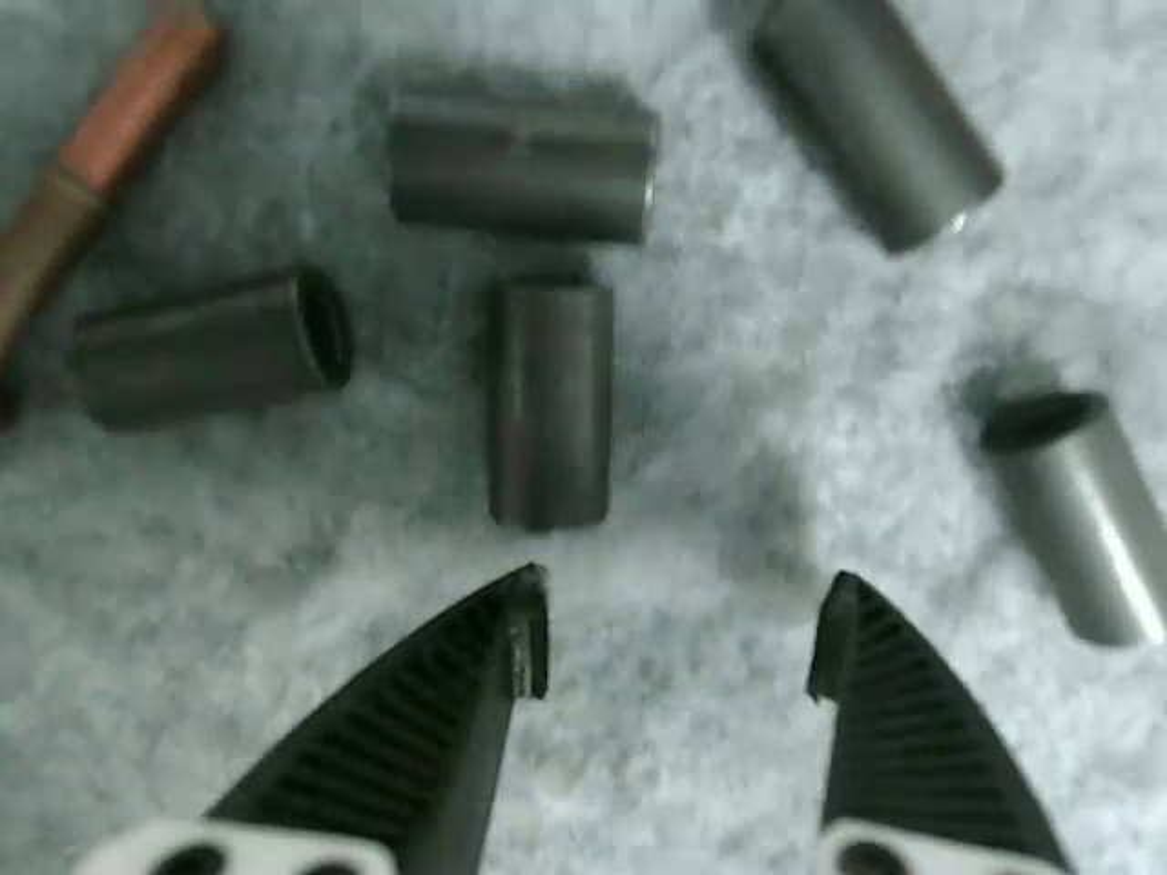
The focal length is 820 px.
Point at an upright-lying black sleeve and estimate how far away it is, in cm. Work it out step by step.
Position in the image: (551, 403)
Edges: (550, 276), (550, 529)
Size in pixels = 529 − 276 = 253 px
True size ≈ 3.6 cm
Depth = focal length × true size ÷ size in pixels = 820 × 3.6 ÷ 253 = 11.7 cm
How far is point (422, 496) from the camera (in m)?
0.13
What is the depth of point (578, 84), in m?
0.12
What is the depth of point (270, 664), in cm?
13.3
